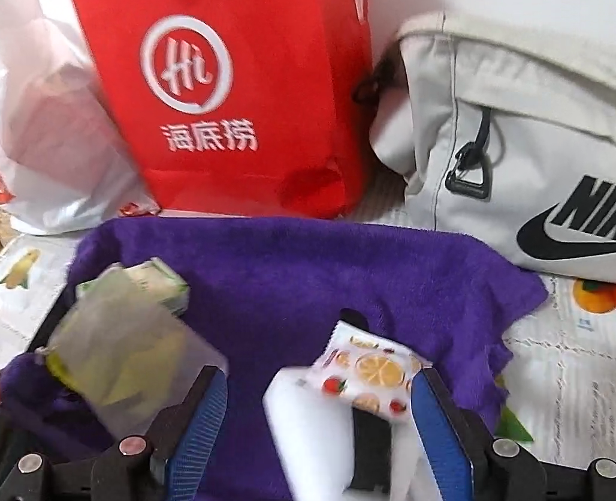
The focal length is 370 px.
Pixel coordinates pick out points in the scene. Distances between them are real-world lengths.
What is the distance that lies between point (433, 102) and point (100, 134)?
1.080 feet

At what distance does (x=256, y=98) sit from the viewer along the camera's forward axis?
0.255 m

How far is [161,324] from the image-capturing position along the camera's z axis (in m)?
0.222

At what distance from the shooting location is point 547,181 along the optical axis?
20.4cm

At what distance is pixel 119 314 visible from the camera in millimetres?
214

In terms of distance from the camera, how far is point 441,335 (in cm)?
22.4

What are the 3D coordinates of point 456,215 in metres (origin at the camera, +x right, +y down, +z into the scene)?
(0.107, -0.027, 0.251)

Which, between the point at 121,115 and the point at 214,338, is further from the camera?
the point at 121,115

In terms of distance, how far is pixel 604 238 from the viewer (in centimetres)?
20.2

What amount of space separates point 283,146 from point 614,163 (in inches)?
9.58

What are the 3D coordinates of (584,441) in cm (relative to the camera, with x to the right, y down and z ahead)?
(17.3, 11.6, 15.9)

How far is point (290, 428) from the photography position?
0.159 metres

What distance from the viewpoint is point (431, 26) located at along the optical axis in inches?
7.86

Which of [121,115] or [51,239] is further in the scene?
[51,239]

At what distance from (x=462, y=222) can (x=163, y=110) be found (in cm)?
26.1

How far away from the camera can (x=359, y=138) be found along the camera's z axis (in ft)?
0.989

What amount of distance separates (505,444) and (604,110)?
230 millimetres

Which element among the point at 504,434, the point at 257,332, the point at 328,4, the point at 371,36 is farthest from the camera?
the point at 371,36

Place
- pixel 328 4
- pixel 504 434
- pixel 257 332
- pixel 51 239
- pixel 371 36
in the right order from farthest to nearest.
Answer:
1. pixel 51 239
2. pixel 371 36
3. pixel 257 332
4. pixel 328 4
5. pixel 504 434

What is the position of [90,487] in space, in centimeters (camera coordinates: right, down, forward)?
(-5.0, 5.2, 6.0)

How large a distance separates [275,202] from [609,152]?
0.268 metres

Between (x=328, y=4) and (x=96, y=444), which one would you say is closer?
(x=96, y=444)

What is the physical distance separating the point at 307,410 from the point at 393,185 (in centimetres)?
25.4
